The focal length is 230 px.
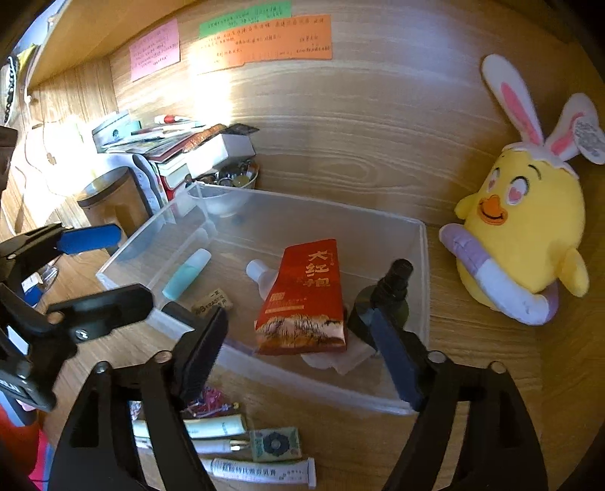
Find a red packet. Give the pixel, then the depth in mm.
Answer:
(306, 298), 155 mm

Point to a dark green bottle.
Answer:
(382, 302)

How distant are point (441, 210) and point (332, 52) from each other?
25.3 centimetres

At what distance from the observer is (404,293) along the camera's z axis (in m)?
0.133

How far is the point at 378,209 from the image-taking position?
0.321 m

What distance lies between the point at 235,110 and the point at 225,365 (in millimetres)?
326

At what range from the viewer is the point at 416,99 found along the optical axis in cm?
20.4

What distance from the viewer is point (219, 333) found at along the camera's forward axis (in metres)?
0.096

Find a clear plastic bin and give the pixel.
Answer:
(423, 264)

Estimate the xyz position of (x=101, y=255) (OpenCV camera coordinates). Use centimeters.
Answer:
(-32.4, 0.7, 28.4)

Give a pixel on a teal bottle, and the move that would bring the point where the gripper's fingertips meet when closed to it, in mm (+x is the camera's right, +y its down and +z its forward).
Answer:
(186, 274), offset (-122, -12, 104)

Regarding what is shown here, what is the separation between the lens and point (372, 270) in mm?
242

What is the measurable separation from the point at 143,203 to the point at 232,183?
0.140 meters

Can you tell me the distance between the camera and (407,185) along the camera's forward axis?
28.2 cm

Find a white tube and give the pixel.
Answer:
(261,470)

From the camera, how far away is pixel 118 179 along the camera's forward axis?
216 mm

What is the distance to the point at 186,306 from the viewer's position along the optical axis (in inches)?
8.64

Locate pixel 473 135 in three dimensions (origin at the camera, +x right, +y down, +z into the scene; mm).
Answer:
(213, -141, 197)

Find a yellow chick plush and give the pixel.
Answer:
[525, 233]

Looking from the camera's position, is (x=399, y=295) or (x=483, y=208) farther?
(x=483, y=208)

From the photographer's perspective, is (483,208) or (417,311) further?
(483,208)

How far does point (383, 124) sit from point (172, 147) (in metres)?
0.280

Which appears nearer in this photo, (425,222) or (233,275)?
(233,275)
